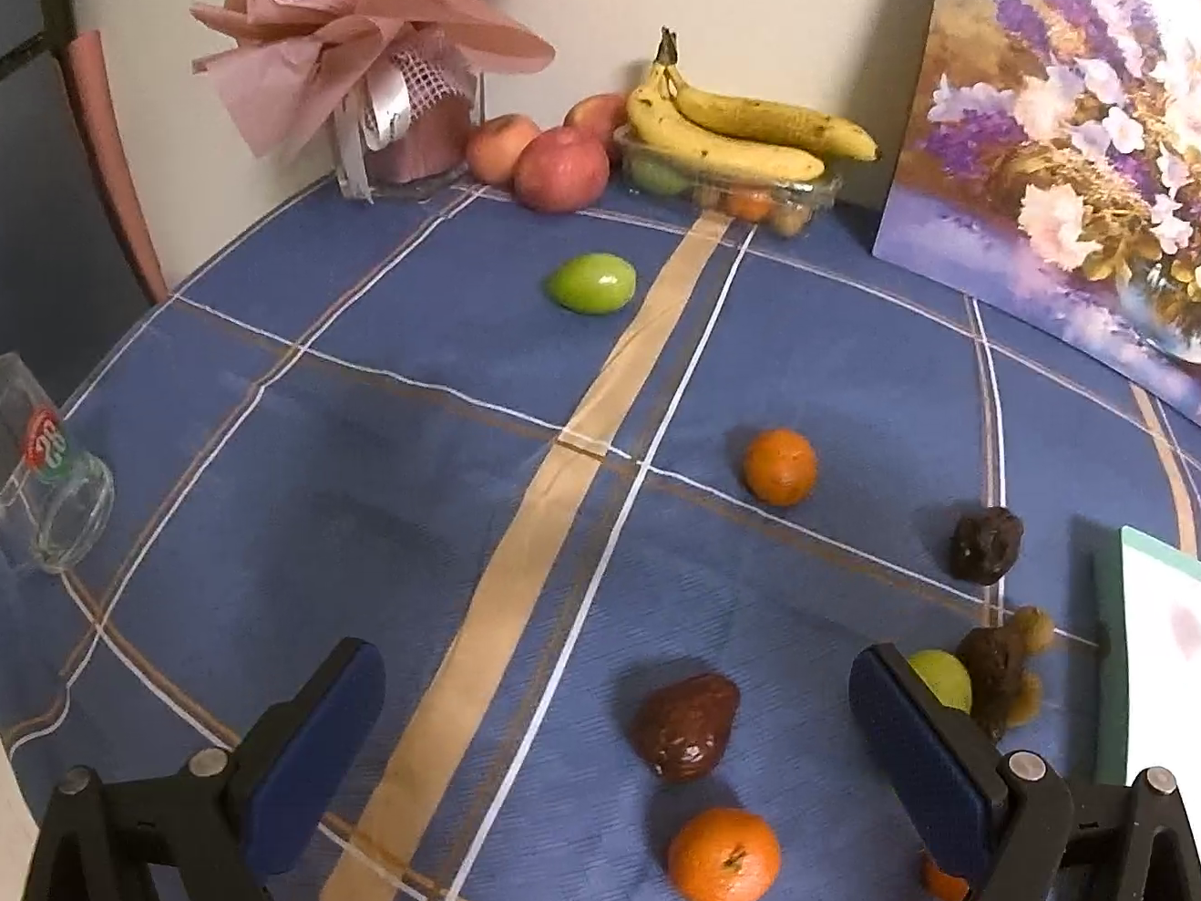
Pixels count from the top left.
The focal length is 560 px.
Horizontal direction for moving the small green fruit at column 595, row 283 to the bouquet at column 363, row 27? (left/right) left
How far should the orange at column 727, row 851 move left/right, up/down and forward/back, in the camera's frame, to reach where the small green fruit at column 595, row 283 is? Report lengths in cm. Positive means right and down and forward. [-4.7, -23.5, 16.8]
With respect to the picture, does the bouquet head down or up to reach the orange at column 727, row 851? down
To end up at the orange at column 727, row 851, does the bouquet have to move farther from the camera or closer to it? closer
